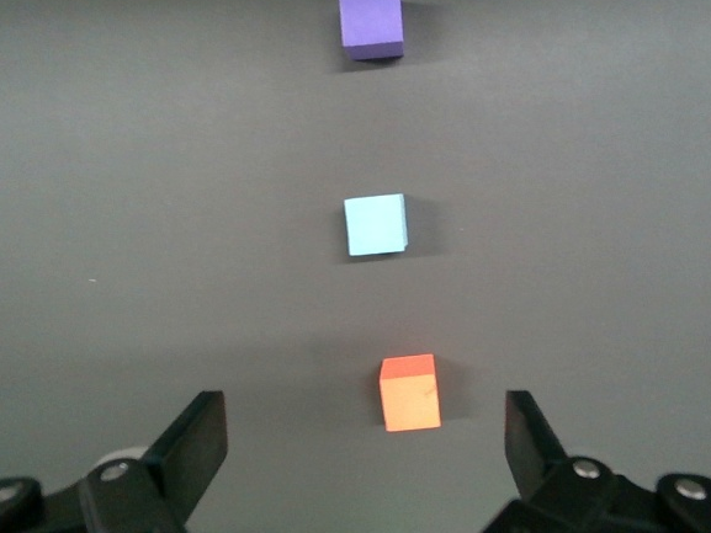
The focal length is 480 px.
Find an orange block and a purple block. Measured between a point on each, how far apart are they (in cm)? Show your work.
Orange block: at (407, 378), depth ≈ 52.7 cm
Purple block: at (372, 27), depth ≈ 48.2 cm
Difference across the image ≈ 37.1 cm
Depth difference = 52.7 − 48.2 = 4.5 cm
Distance = √(difference across the image² + depth difference²) = √(37.1² + 4.5²) = 37.4 cm
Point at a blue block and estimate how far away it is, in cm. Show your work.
Pixel: (375, 218)
Edges: (347, 227), (406, 222)
Apparent size = √((406 − 347)² + (227 − 222)²) = 59 px
Real size ≈ 6.1 cm
Depth = focal length × real size ÷ apparent size = 480 × 6.1 ÷ 59 = 49.6 cm
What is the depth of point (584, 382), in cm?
57.3
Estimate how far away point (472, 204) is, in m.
0.554
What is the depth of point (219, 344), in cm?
59.6
